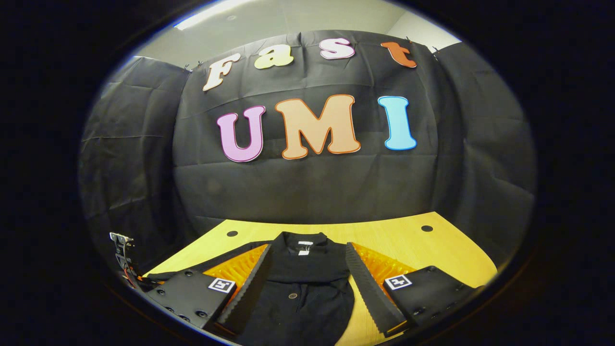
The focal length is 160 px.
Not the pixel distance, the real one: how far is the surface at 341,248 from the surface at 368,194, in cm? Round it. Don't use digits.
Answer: thirty-three centimetres
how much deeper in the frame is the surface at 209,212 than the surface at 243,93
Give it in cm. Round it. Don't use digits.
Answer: seventeen centimetres
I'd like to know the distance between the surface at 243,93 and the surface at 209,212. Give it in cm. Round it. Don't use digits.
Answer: seventy-eight centimetres
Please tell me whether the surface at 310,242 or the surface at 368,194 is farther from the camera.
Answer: the surface at 368,194
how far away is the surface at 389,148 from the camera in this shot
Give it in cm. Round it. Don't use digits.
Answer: sixty-one centimetres
